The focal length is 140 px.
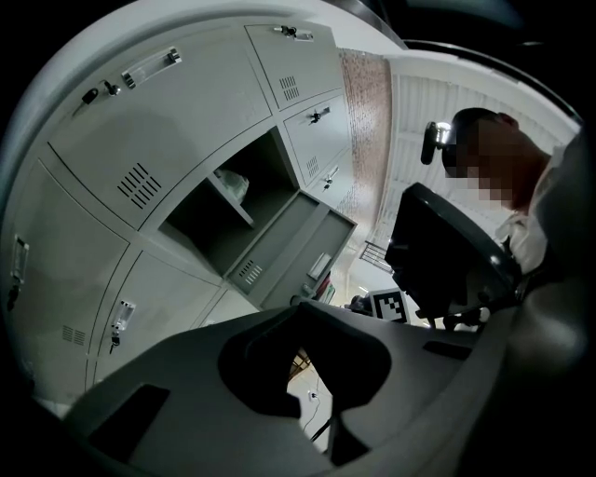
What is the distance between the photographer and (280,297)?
0.411 metres

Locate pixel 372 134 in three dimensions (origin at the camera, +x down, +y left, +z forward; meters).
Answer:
(-1.690, -1.215, 1.859)

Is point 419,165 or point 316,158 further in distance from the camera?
point 419,165

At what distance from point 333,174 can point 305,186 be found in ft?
0.751

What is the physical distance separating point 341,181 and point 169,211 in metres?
0.800

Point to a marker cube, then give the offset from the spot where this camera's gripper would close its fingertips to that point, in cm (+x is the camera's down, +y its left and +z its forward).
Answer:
(389,306), offset (5.4, -13.2, 7.3)

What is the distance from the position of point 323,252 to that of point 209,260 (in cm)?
41.3

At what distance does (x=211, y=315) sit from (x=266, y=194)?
51.9 centimetres

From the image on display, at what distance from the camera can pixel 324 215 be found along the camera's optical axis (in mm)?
491

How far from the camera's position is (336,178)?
718 millimetres

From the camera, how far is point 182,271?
29.8cm

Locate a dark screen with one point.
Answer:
(447, 266)

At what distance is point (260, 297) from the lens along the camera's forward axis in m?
0.396

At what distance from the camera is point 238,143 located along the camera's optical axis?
0.937 ft

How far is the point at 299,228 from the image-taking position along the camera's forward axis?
48.3 centimetres

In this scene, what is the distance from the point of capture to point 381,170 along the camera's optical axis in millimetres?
3043

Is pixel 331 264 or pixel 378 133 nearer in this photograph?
pixel 331 264

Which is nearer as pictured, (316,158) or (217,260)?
(217,260)

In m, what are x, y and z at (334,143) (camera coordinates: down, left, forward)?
(-0.433, -0.165, 0.574)
